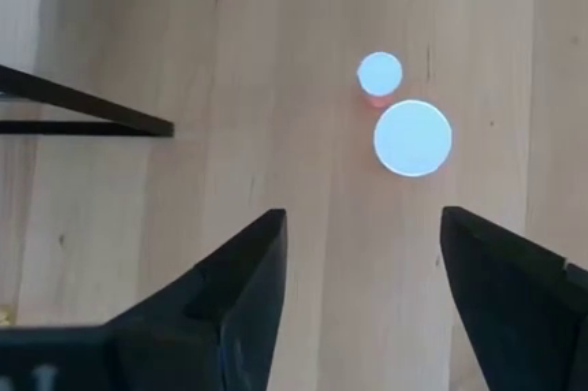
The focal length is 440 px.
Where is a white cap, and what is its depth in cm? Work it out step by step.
Location: (412, 130)
Edge pixels: (373, 138), (451, 138)
Span in pixels = 451 - 373 = 78 px
Actual span ≈ 4.6 cm
Depth = focal length · actual span / span in pixels = 440 · 4.6 / 78 = 25.9 cm
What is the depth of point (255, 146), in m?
0.339
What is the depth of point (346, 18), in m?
0.340
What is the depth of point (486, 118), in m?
0.326
